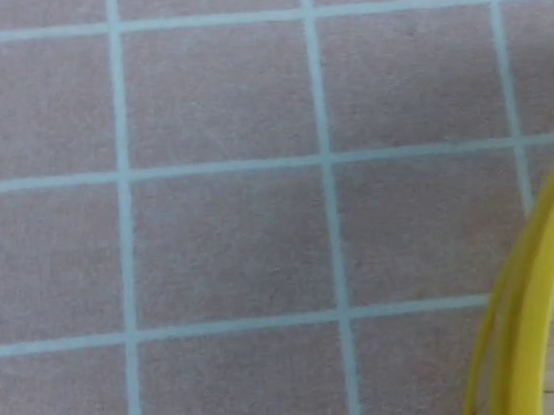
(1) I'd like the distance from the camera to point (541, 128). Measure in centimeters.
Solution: Around 22.3 centimetres.
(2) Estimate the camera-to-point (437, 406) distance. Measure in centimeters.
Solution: Around 20.0 centimetres.
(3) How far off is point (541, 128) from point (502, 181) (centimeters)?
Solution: My estimate is 1.8 centimetres.
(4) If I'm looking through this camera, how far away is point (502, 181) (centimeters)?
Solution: I'd say 21.9 centimetres.
